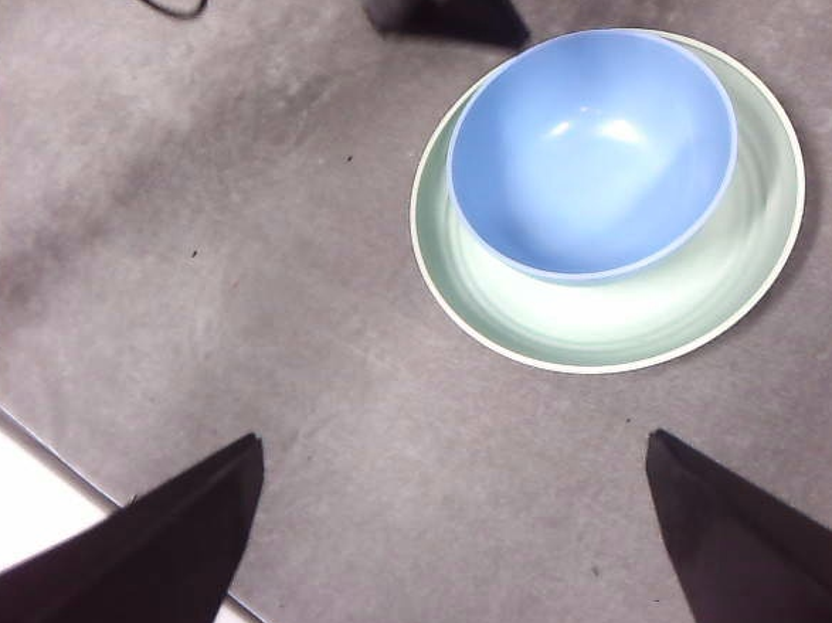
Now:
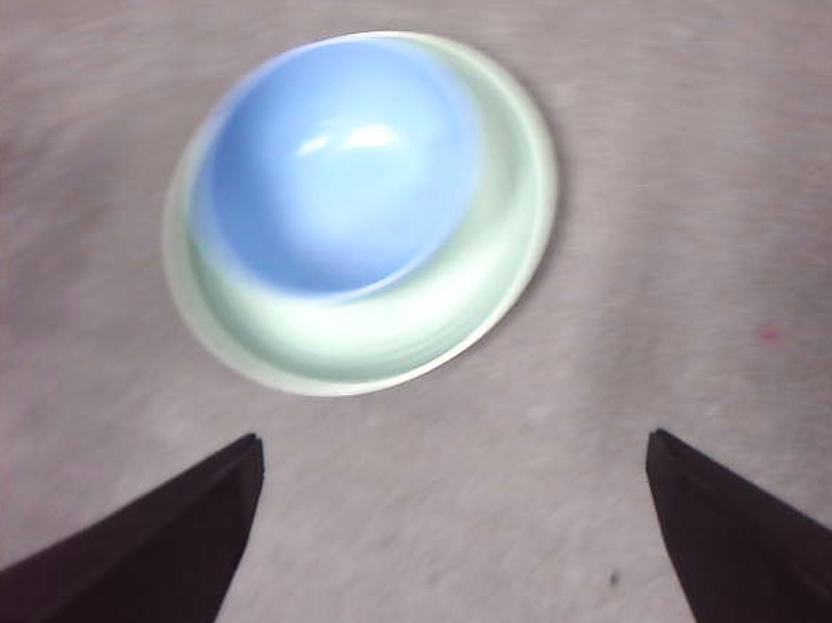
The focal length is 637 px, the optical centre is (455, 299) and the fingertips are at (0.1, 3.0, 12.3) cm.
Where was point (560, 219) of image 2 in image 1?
[800, 251]
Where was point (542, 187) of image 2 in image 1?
[793, 212]
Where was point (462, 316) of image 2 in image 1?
[678, 324]
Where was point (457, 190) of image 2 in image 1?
[701, 198]
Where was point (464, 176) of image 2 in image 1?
[712, 185]
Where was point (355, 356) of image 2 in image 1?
[559, 336]
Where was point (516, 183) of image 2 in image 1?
[762, 203]
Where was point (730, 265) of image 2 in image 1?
out of view
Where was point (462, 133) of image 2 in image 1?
[725, 145]
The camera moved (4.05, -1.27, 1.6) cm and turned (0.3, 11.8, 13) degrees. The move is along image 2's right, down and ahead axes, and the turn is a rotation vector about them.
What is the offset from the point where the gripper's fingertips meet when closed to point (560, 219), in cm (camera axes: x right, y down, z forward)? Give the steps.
Same point in image 1: (800, 251)
Lens distortion: small
Corrected for the turn = (800, 251) rotated by (-0.3, -11.8, -13) degrees = (629, 202)
Parallax in x = 629 - 560 = 69 px
Pixels from centre = 629 - 455 = 174 px
Depth = (focal length * move right - pixels from centre * move ahead) / parallax = (637 * 4.05 - 174 * 1.6) / 69 = (2579.85 - 278.4) / 69 = 2301.45 / 69 = 33.4 cm
Right of the camera = (x - centre x) * depth / focal length = (560 - 455) * 33.4 / 637 = 5.5 cm
Down from the camera = (y - centre y) * depth / focal length = (219 - 299) * 33.4 / 637 = -4.2 cm
From the fingertips = (right, down, depth) - fingertips = (5.5, -4.2, 33.4) - (0.1, 3.0, 12.3) = (5.4, -7.2, 21.1) cm
Is that point where the fingertips would close? no
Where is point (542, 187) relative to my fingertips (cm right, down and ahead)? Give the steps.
Same point in image 1: (793, 212)
Lens distortion: small
Corrected for the turn = (793, 212) rotated by (-0.3, -11.8, -13) degrees = (615, 168)
Parallax in x = 615 - 542 = 73 px
Pixels from centre = 615 - 455 = 160 px
Depth = (focal length * move right - pixels from centre * move ahead) / parallax = (637 * 4.05 - 160 * 1.6) / 73 = (2579.85 - 256) / 73 = 2323.85 / 73 = 31.8 cm
Right of the camera = (x - centre x) * depth / focal length = (542 - 455) * 31.8 / 637 = 4.3 cm
Down from the camera = (y - centre y) * depth / focal length = (187 - 299) * 31.8 / 637 = -5.6 cm
From the fingertips = (right, down, depth) - fingertips = (4.3, -5.6, 31.8) - (0.1, 3.0, 12.3) = (4.2, -8.6, 19.5) cm
Is that point where the fingertips would close? no
